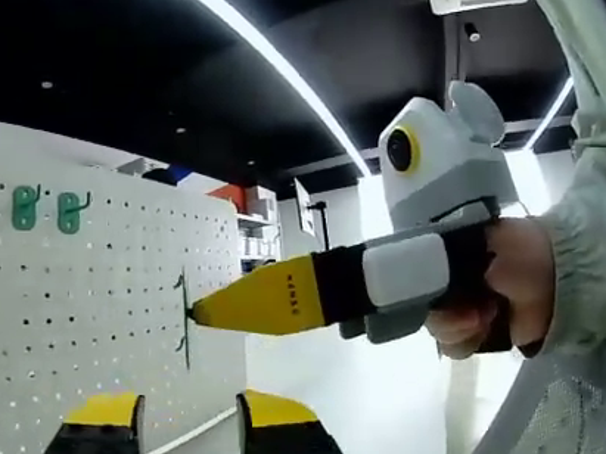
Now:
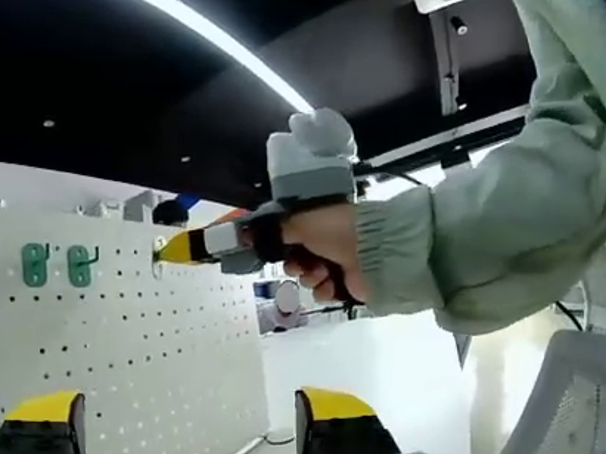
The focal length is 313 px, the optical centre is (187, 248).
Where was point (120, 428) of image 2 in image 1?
[97, 383]
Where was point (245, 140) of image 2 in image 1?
[241, 118]
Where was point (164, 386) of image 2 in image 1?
[144, 344]
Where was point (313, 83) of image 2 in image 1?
[319, 70]
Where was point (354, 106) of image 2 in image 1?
[358, 98]
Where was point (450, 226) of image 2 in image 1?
moved
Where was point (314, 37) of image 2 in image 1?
[324, 24]
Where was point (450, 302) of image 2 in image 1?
moved
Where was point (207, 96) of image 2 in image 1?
[208, 72]
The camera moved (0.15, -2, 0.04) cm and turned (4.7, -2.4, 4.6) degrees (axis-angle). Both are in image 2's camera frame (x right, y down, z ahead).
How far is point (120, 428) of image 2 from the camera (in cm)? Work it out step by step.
In image 1: (97, 383)
Lens distortion: too large to triangulate
Depth ≈ 30.0 cm
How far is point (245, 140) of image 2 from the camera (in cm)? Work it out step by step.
In image 1: (241, 118)
Lens distortion: too large to triangulate
Depth ≈ 350.1 cm
